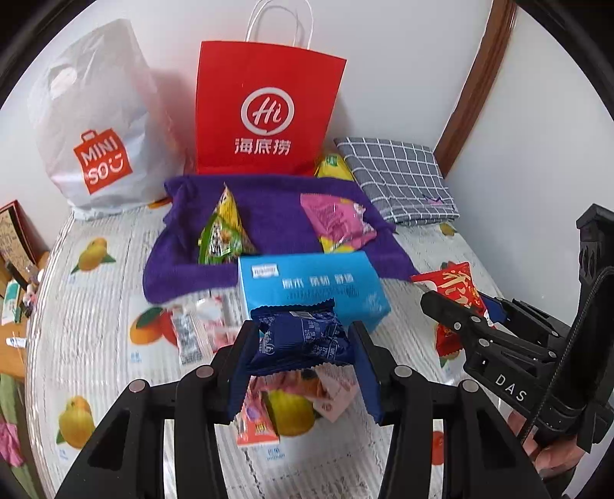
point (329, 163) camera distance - 17.9 inches.
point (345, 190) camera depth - 17.3 inches.
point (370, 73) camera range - 14.8 inches.
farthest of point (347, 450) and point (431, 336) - Point (431, 336).
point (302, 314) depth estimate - 4.3 inches.
